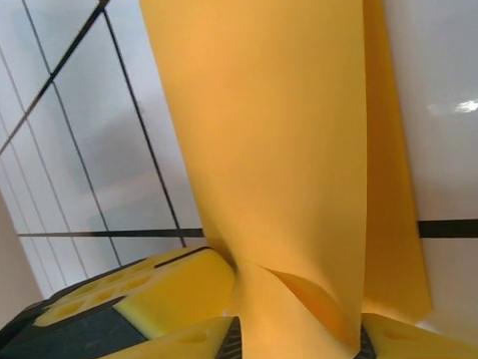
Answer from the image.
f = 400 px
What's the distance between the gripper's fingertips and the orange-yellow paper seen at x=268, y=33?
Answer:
7.4 centimetres
